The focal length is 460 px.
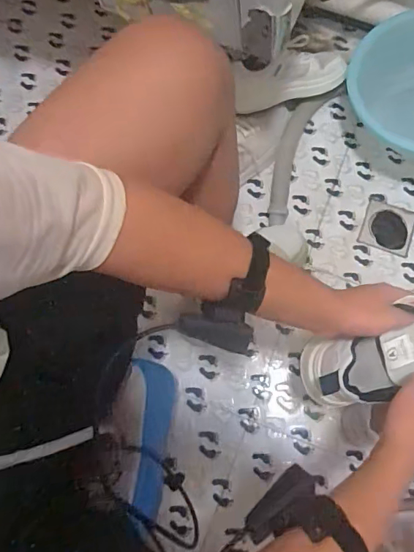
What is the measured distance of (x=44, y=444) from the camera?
46.7 cm

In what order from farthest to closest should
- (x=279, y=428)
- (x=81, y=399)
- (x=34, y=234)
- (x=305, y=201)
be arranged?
1. (x=305, y=201)
2. (x=279, y=428)
3. (x=81, y=399)
4. (x=34, y=234)

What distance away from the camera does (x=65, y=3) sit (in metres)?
1.039

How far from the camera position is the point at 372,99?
90.0cm

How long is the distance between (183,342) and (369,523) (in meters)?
0.526

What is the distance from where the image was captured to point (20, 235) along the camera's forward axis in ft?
1.028

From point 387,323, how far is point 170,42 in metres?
0.348

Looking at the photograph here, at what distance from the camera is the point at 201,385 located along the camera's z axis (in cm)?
84.2

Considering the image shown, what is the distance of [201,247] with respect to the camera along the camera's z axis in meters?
0.384

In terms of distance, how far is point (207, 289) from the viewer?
0.413 meters

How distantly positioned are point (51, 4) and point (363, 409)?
107.2 cm

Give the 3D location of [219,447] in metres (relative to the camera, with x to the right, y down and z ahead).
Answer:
(0.038, 0.293, 0.820)

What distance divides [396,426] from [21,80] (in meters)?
1.032

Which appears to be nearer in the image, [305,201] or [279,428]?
[279,428]

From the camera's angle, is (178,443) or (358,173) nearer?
(178,443)

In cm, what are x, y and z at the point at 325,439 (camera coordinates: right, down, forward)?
(21.9, 28.3, 79.1)

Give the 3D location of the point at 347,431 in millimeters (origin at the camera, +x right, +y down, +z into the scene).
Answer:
(258, 269, 782)

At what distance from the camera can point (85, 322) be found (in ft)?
1.731

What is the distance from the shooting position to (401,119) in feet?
2.882

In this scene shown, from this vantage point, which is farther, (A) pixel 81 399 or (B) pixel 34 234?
(A) pixel 81 399

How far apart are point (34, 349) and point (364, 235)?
646 mm

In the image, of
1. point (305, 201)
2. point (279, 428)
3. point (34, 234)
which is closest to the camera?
point (34, 234)

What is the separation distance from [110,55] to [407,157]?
69.0 centimetres
